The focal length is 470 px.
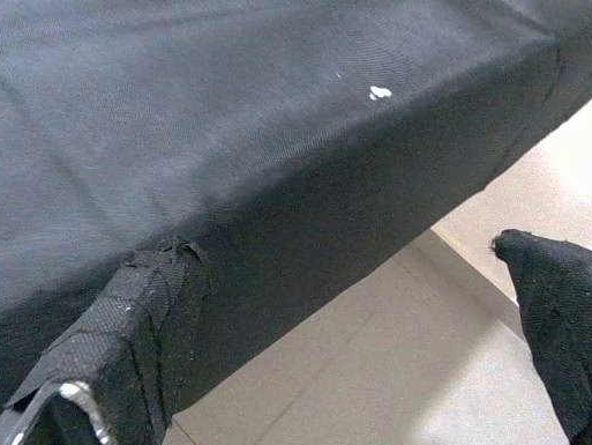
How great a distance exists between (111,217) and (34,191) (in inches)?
0.76

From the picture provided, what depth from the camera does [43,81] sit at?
0.138 m

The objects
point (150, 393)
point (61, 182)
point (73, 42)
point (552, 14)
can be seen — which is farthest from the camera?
point (552, 14)

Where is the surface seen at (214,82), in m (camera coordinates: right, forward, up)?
(-0.028, 0.158, 0.047)

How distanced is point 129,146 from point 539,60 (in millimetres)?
219

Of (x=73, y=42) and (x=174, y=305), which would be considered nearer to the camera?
(x=174, y=305)

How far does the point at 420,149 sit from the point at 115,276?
0.515 feet

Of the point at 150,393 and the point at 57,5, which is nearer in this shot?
the point at 150,393

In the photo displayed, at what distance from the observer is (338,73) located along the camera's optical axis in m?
0.181

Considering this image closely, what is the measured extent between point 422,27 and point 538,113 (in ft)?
0.414

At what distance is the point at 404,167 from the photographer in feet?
0.671

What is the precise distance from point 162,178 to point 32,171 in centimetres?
3.1

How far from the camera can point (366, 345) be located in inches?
35.76

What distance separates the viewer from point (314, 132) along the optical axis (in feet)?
0.527

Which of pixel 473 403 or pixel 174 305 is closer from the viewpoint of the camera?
pixel 174 305

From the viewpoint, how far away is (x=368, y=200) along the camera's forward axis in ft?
0.656

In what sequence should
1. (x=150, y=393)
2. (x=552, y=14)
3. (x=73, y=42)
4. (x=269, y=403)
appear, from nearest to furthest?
(x=150, y=393) < (x=73, y=42) < (x=552, y=14) < (x=269, y=403)

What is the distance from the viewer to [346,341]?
90.2cm

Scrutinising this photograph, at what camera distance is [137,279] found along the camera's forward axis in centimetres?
7.9

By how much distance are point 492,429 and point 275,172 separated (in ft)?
3.005

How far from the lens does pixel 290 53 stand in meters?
0.179

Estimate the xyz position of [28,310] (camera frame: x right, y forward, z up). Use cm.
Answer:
(-6.0, 10.8, -2.0)

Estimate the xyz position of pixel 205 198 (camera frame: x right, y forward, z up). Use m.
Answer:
(-0.026, 0.135, 0.007)
